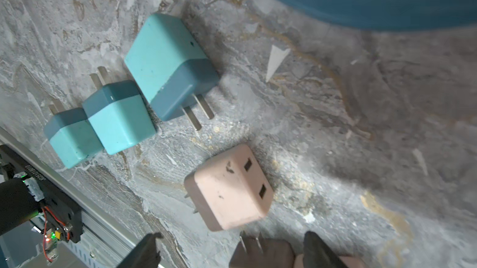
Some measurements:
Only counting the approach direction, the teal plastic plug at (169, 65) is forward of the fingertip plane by 51 millimetres.
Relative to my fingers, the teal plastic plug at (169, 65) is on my left.
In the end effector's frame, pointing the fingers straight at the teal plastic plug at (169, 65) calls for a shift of 36 millimetres left and 67 millimetres up.
